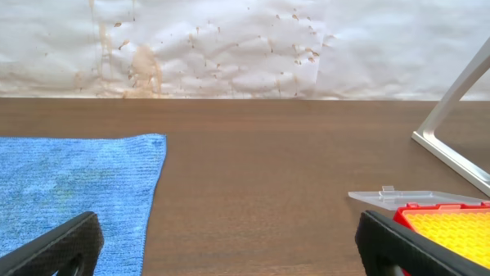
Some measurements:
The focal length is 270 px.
<question>I need the approach-axis distance from the fingertips to the tip box @ 449,226. I need it in millimetres.</question>
<answer>129 millimetres</answer>
<question>What's the distance to the cloth @ 56,195 from the camera position, in millimetres?</question>
<answer>332 millimetres</answer>
<question>Looking at the gripper, is the cloth @ 56,195 off to its left or its right?</question>
<answer>left</answer>
<question>Is the tip box @ 449,226 leftward or rightward of the gripper?</question>
<answer>right</answer>
